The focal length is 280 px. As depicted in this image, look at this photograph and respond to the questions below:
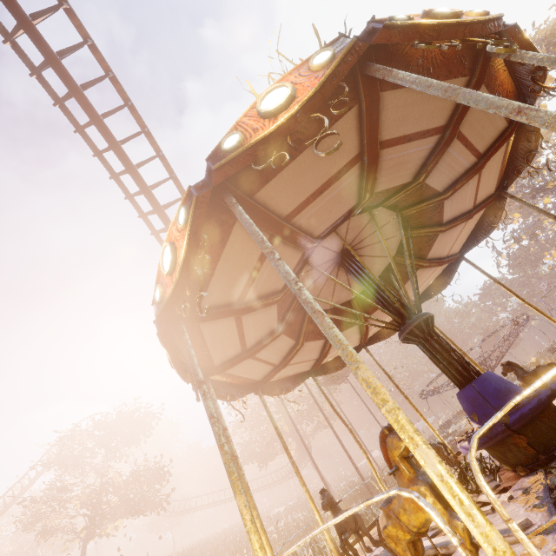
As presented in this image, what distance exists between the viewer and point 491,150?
4711mm

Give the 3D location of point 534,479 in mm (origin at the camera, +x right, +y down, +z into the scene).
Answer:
(2695, 2120, 2918)

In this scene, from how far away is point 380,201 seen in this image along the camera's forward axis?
4898 mm

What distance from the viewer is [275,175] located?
3.11 meters

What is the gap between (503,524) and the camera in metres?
2.38

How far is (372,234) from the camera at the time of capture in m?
5.88

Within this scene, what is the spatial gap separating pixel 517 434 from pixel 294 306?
12.3 ft

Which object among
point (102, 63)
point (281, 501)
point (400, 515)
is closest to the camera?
point (400, 515)

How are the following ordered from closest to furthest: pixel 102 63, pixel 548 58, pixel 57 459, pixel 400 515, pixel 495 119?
pixel 400 515
pixel 548 58
pixel 495 119
pixel 102 63
pixel 57 459

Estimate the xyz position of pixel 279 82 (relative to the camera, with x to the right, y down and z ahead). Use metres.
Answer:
(0.01, -2.00, 2.84)

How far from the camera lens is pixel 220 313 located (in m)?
4.12

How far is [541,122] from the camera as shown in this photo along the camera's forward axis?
5.78 ft

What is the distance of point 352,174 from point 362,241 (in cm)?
260

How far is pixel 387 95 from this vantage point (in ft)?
10.2

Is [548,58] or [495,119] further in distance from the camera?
[495,119]

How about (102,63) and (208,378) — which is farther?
(102,63)

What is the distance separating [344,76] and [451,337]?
8160cm

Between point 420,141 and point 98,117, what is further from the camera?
point 98,117

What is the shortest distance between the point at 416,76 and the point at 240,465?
5.31 meters

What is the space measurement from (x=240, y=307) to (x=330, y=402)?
476 cm

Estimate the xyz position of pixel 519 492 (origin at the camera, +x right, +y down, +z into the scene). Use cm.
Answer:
(254, 226, 293)

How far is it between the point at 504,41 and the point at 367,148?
5.07ft

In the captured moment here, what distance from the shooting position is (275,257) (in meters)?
2.25
